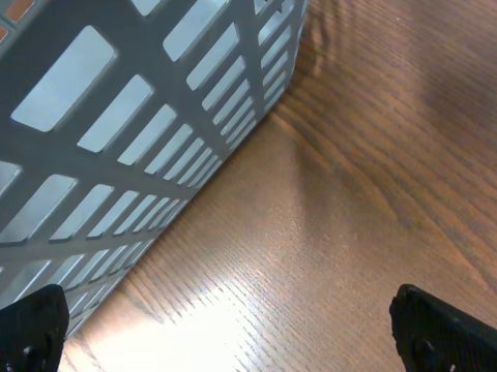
does the gripper need to shift right to line up with the grey basket located at column 72, row 120
(A) No
(B) Yes
Answer:
A
Along the approach vector, what's the offset from the TCP to the grey basket located at column 72, row 120? I need it in centimetres.
Answer:
1.0 centimetres
